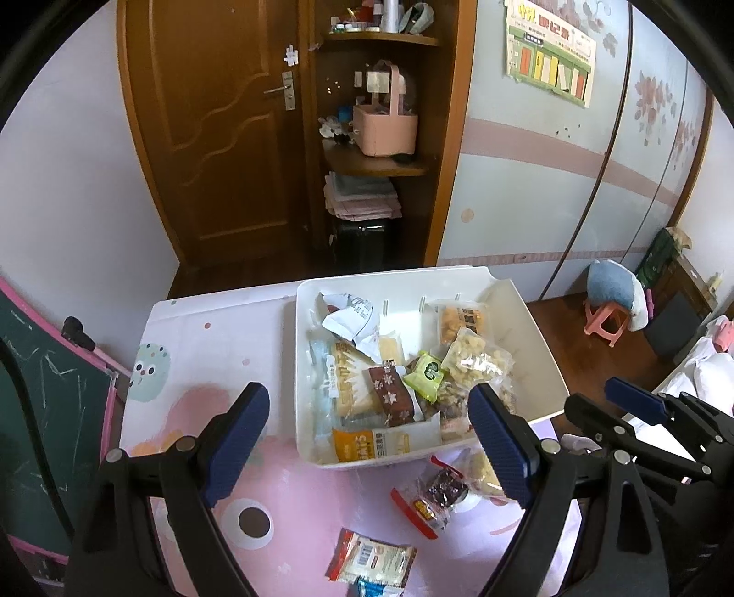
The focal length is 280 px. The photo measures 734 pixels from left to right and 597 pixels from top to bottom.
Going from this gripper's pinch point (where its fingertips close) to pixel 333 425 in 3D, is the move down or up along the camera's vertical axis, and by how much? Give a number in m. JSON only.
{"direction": "down", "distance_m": 0.098}

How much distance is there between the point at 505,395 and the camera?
332 millimetres

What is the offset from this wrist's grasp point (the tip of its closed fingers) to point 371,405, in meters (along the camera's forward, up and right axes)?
(0.202, -0.080, 0.008)

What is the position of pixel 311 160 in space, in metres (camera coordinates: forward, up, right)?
(1.202, 0.722, -0.258)

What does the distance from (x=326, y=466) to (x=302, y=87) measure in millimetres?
1323

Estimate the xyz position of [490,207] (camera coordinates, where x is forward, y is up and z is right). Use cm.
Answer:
(86.2, 35.8, 43.2)

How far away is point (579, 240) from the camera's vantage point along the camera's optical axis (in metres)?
1.065

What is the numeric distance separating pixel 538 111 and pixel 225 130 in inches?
49.99

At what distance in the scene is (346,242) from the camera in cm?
115.2

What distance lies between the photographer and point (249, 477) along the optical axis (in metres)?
0.289

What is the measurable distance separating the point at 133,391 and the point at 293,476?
1.041 ft

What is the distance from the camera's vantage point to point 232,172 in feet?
3.821

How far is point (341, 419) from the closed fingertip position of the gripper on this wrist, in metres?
0.211

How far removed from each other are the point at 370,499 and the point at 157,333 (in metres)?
0.457

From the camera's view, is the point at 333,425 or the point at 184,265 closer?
the point at 333,425

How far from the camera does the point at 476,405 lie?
10.4cm

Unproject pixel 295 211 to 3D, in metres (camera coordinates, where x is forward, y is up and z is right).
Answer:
(1.429, 0.537, -0.375)

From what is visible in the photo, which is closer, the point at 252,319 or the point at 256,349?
the point at 256,349

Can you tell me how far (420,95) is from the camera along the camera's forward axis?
67.3cm

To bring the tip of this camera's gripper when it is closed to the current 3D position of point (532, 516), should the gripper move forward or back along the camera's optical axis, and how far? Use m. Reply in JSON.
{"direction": "back", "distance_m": 0.087}

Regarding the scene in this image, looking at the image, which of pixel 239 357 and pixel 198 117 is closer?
pixel 239 357

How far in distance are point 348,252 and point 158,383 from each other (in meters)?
0.950

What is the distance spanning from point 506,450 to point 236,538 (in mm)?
345

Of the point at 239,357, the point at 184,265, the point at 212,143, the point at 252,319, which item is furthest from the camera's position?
the point at 184,265

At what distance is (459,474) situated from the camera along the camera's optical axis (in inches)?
10.88

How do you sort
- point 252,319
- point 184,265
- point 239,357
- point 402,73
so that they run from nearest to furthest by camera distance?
point 239,357 → point 252,319 → point 402,73 → point 184,265

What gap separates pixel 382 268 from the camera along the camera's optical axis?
128.0cm
